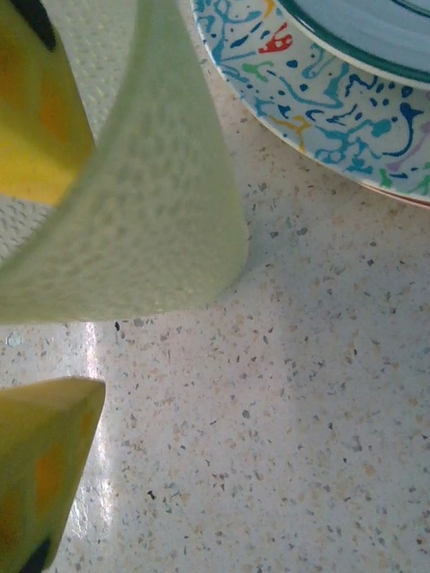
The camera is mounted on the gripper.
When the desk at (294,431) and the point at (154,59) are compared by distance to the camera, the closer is the point at (154,59).
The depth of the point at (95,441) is 16.1 cm.
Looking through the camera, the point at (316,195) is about 14.7 cm away.
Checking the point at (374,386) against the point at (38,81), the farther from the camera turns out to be the point at (374,386).
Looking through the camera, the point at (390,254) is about 13.7 cm away.
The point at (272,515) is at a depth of 13.7 cm.
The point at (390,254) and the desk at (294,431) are 8.0 cm apart.
